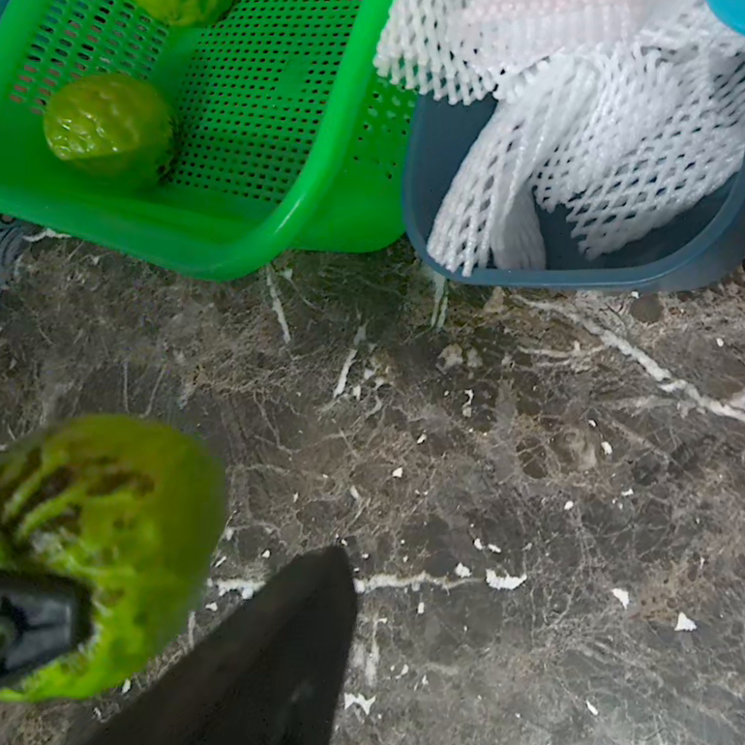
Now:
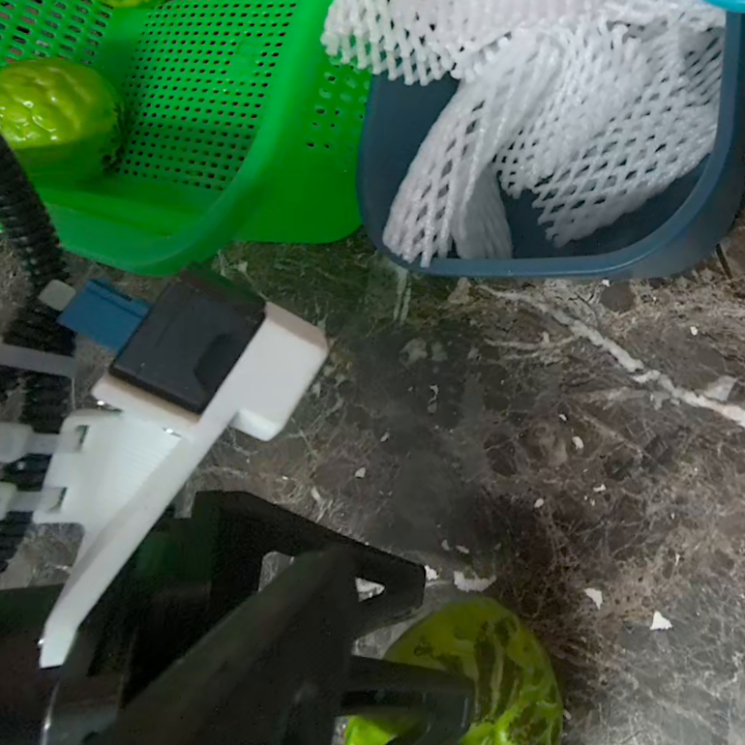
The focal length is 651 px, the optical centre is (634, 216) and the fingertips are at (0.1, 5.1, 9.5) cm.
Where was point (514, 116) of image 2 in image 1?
[551, 135]
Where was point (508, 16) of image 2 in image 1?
[548, 42]
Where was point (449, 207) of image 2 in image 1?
[489, 220]
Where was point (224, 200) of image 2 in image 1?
[281, 210]
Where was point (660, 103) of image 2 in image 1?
[690, 123]
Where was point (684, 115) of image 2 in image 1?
[713, 135]
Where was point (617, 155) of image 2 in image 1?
[648, 172]
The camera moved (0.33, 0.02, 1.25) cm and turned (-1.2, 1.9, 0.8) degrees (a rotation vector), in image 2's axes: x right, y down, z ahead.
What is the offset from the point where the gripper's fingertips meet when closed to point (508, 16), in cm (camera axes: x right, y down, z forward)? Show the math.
In image 1: (548, 42)
Lens distortion: small
Corrected for the turn = (548, 42) rotated by (1.2, -1.9, -0.8) degrees = (523, 28)
Shift in x = 523 - 508 = 15 px
Pixels from centre = 523 - 634 = -111 px
Depth = (focal length × move right - pixels from centre × move ahead) / shift = (651 × 0.33 - (-111) × 1.25) / 15 = (214.83 - (-138.75)) / 15 = 353.58 / 15 = 23.6 cm
Right of the camera ≈ -4.6 cm
Down from the camera ≈ -6.8 cm
Offset = (right, down, depth) - fingertips = (-4.6, -6.8, 23.6) - (0.1, 5.1, 9.5) = (-4.7, -11.9, 14.1) cm
Is that point where the fingertips would close? no
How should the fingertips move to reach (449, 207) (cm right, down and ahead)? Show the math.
In image 1: (489, 220)
Lens distortion: small
Corrected for the turn = (489, 220) rotated by (1.2, -1.9, -0.8) degrees = (466, 209)
Shift in x = 466 - 449 = 17 px
Pixels from centre = 466 - 634 = -168 px
Depth = (focal length × move right - pixels from centre × move ahead) / shift = (651 × 0.33 - (-168) × 1.25) / 17 = (214.83 - (-210)) / 17 = 424.83 / 17 = 25.0 cm
Right of the camera = (x - centre x) × depth / focal length = (449 - 634) × 25.0 / 651 = -7.1 cm
Down from the camera = (y - centre y) × depth / focal length = (207 - 216) × 25.0 / 651 = -0.3 cm
Offset = (right, down, depth) - fingertips = (-7.1, -0.3, 25.0) - (0.1, 5.1, 9.5) = (-7.2, -5.4, 15.5) cm
Is that point where the fingertips would close? no
